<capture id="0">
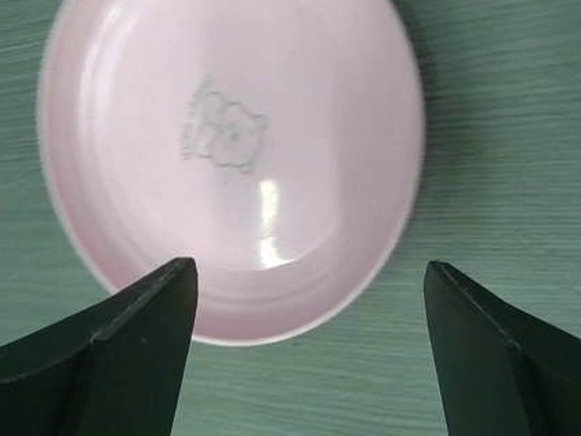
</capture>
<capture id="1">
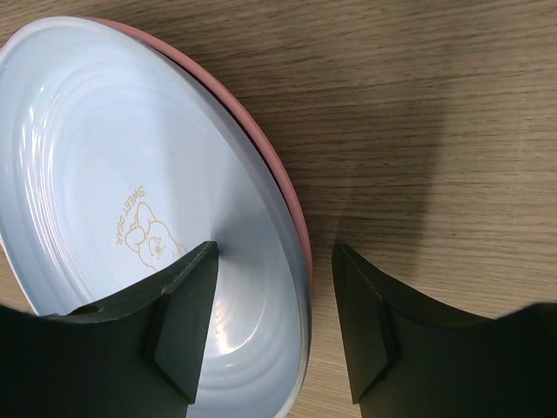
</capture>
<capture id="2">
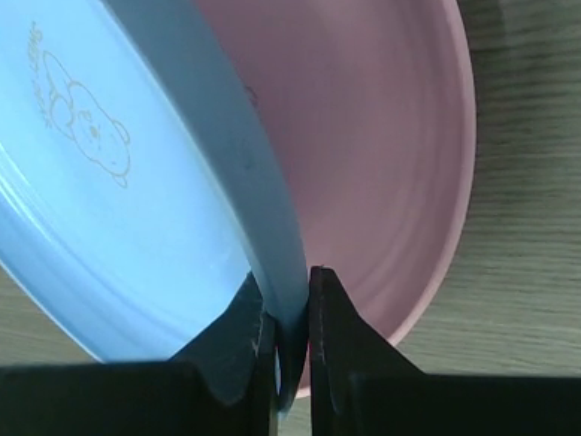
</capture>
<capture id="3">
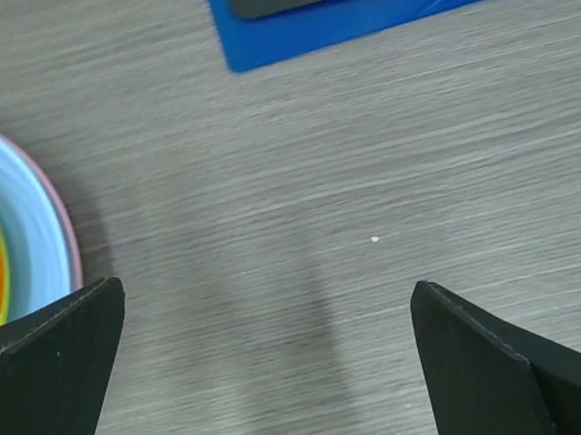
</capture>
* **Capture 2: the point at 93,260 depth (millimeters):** 216
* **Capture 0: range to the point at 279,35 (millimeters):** 242
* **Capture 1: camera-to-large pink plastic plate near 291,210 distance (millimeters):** 121
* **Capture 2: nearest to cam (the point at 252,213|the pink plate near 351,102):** point at 252,213
